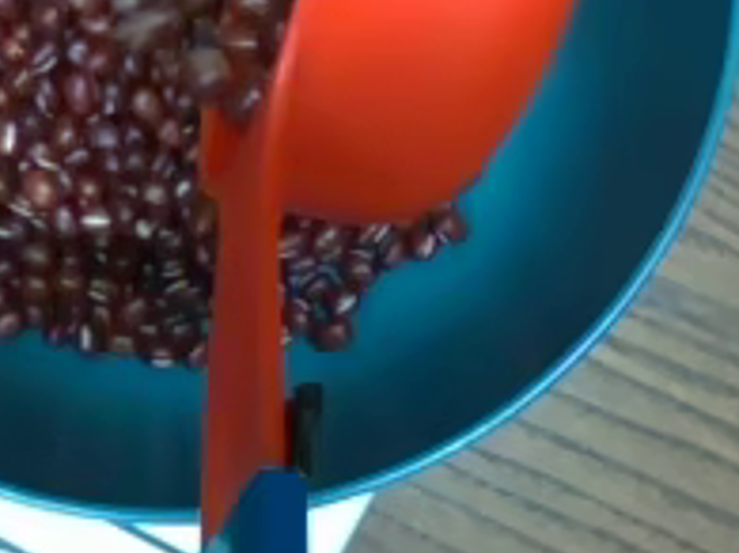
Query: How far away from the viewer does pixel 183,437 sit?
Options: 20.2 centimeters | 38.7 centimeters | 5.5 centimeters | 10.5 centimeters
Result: 20.2 centimeters
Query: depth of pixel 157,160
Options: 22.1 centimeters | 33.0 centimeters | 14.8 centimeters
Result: 22.1 centimeters
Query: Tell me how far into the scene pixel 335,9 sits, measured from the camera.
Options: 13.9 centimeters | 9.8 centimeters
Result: 13.9 centimeters
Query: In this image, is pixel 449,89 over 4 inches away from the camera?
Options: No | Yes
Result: Yes
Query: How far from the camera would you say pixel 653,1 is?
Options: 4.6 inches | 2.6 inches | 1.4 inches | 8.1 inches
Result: 8.1 inches
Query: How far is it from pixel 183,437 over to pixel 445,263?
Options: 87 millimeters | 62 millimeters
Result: 62 millimeters
